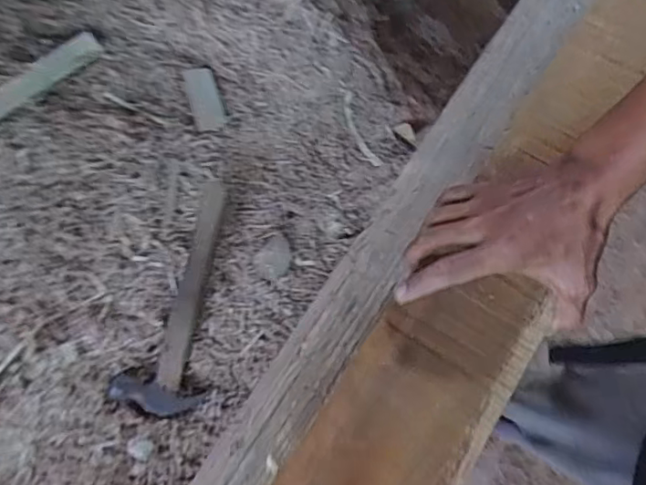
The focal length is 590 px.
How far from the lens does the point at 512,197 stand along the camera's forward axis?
1.487ft

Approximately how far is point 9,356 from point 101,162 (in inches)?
9.04

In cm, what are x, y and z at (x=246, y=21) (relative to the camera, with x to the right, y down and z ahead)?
(-10.1, -29.2, 78.0)

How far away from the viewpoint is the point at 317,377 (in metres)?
0.517

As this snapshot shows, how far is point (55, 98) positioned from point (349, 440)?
1.744 ft

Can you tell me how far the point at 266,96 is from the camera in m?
0.771

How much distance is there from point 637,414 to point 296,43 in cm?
58.6

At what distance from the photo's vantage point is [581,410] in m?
0.595

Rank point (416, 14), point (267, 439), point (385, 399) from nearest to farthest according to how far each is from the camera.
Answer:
point (385, 399), point (267, 439), point (416, 14)

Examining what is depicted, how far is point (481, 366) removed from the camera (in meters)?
0.461

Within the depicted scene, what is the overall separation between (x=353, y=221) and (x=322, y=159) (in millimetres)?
96

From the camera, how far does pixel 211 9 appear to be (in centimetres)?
77.3

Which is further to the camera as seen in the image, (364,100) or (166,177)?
(364,100)

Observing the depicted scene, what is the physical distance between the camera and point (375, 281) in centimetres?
55.0

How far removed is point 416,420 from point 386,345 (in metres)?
0.060

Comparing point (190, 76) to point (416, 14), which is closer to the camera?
point (190, 76)

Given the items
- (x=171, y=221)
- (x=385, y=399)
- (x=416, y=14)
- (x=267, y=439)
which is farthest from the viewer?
(x=416, y=14)

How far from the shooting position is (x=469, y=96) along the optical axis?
2.014 ft

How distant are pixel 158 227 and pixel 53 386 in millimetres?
207

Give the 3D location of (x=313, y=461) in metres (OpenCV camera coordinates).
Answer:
(-0.007, 0.162, 0.435)

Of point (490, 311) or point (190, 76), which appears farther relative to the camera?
point (190, 76)

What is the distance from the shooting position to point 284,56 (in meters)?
0.787

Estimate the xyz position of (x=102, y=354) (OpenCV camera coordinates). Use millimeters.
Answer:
(-236, 120, 632)
